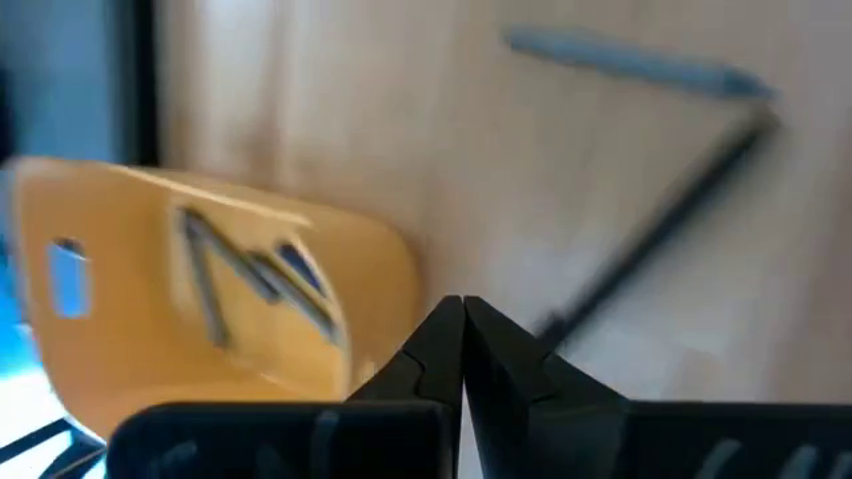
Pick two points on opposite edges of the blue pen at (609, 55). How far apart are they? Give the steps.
True size ~ 9.3 cm
Edges: (506, 33), (772, 90)
Apparent size = sqrt((772 - 506)**2 + (90 - 33)**2) = 272 px
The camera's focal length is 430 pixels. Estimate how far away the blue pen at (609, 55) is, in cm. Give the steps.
Distance from the camera = focal length * true size / apparent size = 430 * 9.3 / 272 = 14.7 cm
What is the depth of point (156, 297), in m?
0.286
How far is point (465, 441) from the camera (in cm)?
22.4
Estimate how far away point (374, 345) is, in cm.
18.1
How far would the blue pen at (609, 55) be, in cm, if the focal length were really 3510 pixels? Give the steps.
Distance from the camera = focal length * true size / apparent size = 3510 * 9.3 / 272 = 120.0 cm
